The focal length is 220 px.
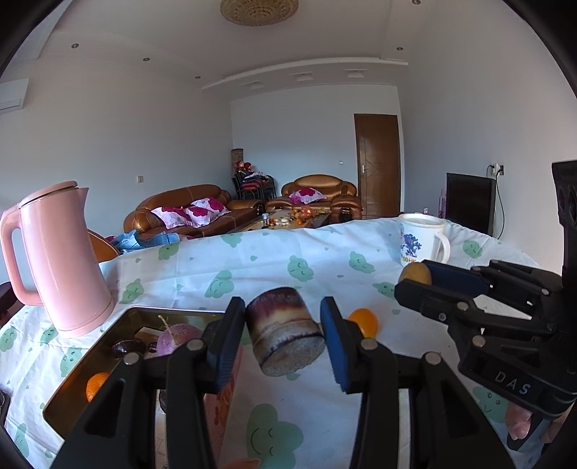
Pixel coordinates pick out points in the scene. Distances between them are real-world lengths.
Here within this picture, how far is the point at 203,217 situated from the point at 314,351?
2.700 metres

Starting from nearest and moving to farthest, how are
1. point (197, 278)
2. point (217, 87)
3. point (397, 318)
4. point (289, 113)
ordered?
point (397, 318), point (197, 278), point (217, 87), point (289, 113)

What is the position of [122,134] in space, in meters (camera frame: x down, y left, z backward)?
(-1.391, 1.982, -1.937)

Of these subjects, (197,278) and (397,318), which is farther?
(197,278)

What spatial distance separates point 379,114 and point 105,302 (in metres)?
4.661

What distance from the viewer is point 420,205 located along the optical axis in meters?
2.989

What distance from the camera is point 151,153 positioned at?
2.444 metres

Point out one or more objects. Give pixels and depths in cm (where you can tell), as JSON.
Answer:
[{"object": "shiny metal tin", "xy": [72, 379]}, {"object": "short brown-and-purple sugarcane chunk", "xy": [283, 330], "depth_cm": 9.5}]

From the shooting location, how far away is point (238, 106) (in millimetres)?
4067

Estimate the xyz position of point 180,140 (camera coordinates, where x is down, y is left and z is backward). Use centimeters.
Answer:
(-169.8, 161.8, -295.1)

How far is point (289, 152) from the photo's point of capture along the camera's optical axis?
4135mm

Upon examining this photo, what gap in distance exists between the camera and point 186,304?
31.5 centimetres

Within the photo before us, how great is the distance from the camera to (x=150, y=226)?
2118mm

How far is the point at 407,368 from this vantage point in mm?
63

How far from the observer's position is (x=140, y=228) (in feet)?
6.742

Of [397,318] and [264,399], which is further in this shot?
[397,318]

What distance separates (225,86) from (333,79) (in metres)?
2.059

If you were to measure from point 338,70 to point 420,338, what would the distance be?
420.8cm
